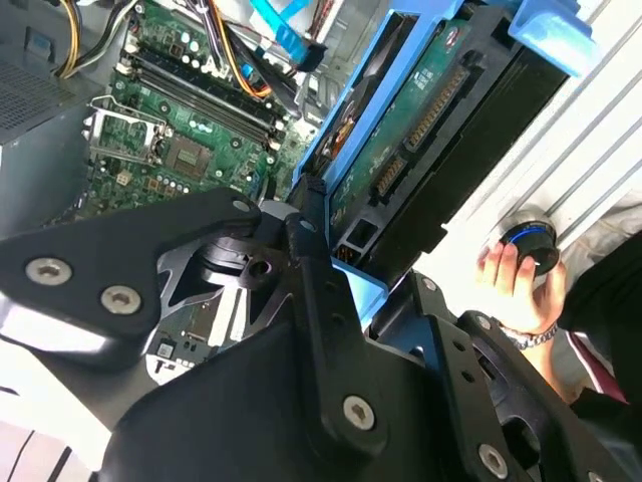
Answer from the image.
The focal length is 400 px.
Operator: between the spot at x=36, y=267 and the spot at x=370, y=234 which is further from camera
Robot: It would be the spot at x=370, y=234.
Operator: Quick one: depth of the spot at x=174, y=254?
Robot: 3.5 inches.
Operator: Distance of the spot at x=204, y=430 from the lens?
Robot: The camera is 2.2 inches from the spot at x=204, y=430.
Operator: Of the spot at x=39, y=274 and the spot at x=183, y=169, which lies nearer to the camera?
Robot: The spot at x=39, y=274.
Operator: Say the depth of the spot at x=455, y=457.
Robot: Depth: 2.6 inches.
